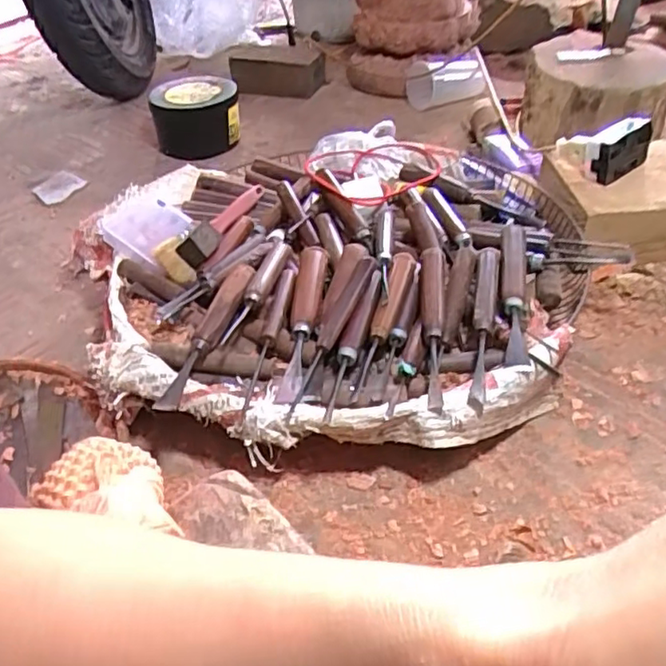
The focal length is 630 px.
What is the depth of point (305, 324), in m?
0.55
